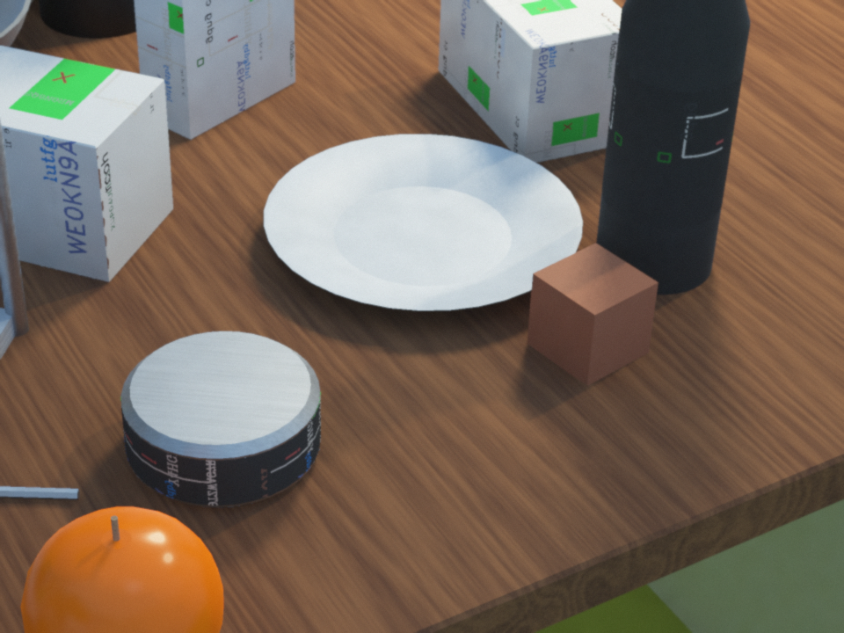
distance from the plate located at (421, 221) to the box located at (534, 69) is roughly 10.4 cm
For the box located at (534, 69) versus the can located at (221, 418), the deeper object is the box.
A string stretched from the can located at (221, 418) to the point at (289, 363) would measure 4.6 cm.
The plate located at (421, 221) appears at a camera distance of 89.7 cm.
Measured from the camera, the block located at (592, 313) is 77.5 cm away.
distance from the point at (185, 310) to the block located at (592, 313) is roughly 20.1 cm
